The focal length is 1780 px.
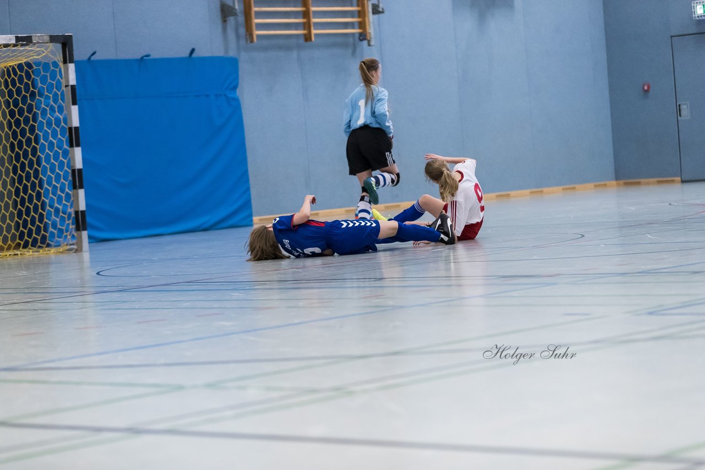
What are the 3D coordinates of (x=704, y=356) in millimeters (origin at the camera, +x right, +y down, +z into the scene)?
(723, 249, 3643)

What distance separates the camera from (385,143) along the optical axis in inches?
608

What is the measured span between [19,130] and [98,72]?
1551mm

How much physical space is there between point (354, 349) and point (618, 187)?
25.6m

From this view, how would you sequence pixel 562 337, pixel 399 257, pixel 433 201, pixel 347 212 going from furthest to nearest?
1. pixel 347 212
2. pixel 433 201
3. pixel 399 257
4. pixel 562 337

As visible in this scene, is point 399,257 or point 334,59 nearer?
point 399,257

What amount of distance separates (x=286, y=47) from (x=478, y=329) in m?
19.4

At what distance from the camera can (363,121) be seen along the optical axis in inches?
606

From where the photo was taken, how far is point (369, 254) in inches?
433

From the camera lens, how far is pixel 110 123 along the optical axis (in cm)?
2092

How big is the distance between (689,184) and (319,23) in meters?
6.60

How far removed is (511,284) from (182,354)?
2.21 metres

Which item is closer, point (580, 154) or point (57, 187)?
point (57, 187)

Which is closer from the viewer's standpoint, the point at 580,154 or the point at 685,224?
the point at 685,224

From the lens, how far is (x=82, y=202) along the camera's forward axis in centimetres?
1661

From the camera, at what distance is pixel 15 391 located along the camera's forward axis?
4094 mm

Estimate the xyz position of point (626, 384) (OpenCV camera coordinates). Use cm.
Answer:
(51, 28, 329)

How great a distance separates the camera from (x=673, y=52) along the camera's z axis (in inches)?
1156

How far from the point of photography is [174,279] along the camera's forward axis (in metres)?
9.61

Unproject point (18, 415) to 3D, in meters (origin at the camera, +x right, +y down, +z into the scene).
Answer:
(-0.68, 0.36, 3.59)

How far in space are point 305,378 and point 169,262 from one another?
8.58m

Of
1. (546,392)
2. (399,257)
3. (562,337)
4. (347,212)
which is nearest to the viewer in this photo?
(546,392)

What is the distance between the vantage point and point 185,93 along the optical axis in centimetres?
2198
